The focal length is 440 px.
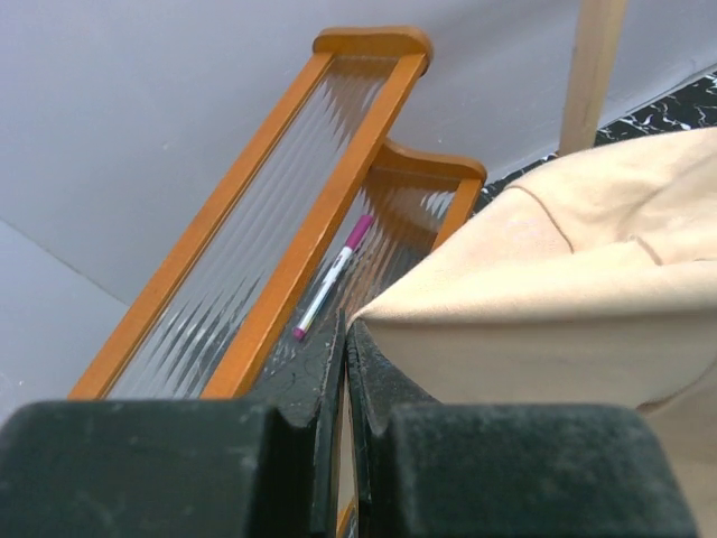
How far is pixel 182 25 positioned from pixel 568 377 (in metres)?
0.41

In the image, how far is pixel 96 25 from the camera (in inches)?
14.15

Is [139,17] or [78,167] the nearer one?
[139,17]

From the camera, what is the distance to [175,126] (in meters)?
0.44

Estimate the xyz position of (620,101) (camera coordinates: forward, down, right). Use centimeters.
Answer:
(62.8, -24.7, 39.0)

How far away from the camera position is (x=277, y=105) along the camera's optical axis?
1.184 ft

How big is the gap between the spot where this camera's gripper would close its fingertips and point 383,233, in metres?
0.31

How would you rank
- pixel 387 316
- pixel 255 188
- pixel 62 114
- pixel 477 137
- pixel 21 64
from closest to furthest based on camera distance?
pixel 387 316, pixel 255 188, pixel 21 64, pixel 62 114, pixel 477 137

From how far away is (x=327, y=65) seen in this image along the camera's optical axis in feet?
1.24

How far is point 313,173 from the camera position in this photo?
0.31 m

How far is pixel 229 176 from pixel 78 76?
0.18 metres

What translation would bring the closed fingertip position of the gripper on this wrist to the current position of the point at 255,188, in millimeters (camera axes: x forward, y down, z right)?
(169, -79, -66)

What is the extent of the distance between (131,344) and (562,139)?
0.34 m

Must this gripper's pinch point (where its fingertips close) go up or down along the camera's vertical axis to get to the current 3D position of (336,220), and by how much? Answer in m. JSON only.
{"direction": "up", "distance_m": 0.052}

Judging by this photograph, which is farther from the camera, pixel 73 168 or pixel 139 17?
pixel 73 168

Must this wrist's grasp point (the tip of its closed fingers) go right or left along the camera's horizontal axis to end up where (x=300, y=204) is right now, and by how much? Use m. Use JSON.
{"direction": "left", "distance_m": 0.032}

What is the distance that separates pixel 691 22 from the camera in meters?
0.58

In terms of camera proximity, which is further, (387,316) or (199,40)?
(199,40)

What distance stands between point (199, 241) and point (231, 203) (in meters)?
0.04

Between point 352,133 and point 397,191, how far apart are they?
167mm

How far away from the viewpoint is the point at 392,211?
0.47 m

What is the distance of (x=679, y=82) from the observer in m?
0.63

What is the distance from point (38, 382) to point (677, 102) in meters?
0.86

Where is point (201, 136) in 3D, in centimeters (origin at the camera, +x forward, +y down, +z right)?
(45.7, -14.2, -15.6)

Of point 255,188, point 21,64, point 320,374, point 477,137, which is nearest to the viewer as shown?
point 320,374

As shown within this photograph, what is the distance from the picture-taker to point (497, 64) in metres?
0.52

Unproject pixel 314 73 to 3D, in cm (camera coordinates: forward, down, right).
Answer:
(37.1, -16.9, -3.1)
